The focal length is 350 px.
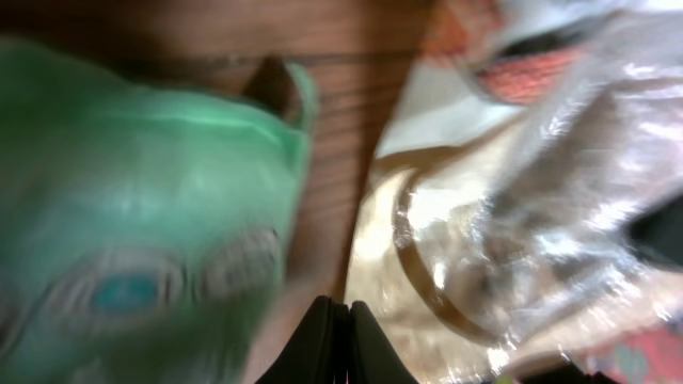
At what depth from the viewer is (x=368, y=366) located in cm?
6.0

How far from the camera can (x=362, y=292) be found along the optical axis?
0.416 ft

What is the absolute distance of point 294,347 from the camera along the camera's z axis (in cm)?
6.6

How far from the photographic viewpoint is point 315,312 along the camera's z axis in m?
0.08
